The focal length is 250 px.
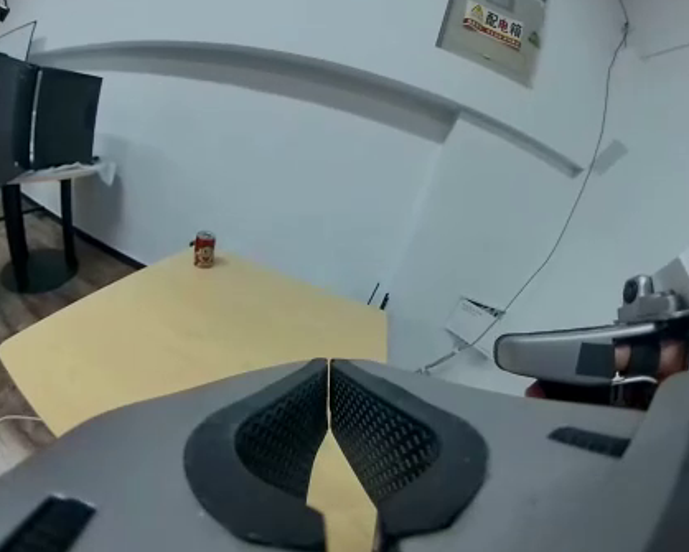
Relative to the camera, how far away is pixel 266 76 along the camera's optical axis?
92.4 centimetres

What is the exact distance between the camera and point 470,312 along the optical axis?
1.199 meters

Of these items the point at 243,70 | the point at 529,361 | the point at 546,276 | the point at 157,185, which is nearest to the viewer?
the point at 529,361

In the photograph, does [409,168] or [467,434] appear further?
[409,168]

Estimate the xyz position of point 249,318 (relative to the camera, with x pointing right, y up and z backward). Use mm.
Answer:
(-199, -95, -510)

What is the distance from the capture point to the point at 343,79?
0.922 m

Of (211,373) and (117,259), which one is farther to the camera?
(117,259)

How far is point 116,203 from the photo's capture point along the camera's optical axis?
4.062 ft

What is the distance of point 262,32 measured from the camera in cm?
71.9

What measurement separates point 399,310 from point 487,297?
450mm

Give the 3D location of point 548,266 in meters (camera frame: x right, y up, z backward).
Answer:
(1.007, 0.015, -1.064)

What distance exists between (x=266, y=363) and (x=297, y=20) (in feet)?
4.071

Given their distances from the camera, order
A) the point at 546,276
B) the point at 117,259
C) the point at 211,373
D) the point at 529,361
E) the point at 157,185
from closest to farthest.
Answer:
the point at 529,361, the point at 211,373, the point at 546,276, the point at 157,185, the point at 117,259

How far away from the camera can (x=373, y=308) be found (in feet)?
2.350

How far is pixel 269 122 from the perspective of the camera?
1.018 metres

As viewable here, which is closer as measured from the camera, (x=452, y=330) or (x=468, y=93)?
(x=468, y=93)

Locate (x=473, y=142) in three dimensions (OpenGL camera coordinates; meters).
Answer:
(0.567, 0.551, -0.911)

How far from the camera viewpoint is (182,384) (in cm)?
32.7

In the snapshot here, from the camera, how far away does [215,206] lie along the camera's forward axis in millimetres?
1206

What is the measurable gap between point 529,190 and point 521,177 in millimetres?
77

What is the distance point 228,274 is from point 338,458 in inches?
19.38

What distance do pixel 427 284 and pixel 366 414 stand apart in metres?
1.171

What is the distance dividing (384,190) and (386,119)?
1.089 feet
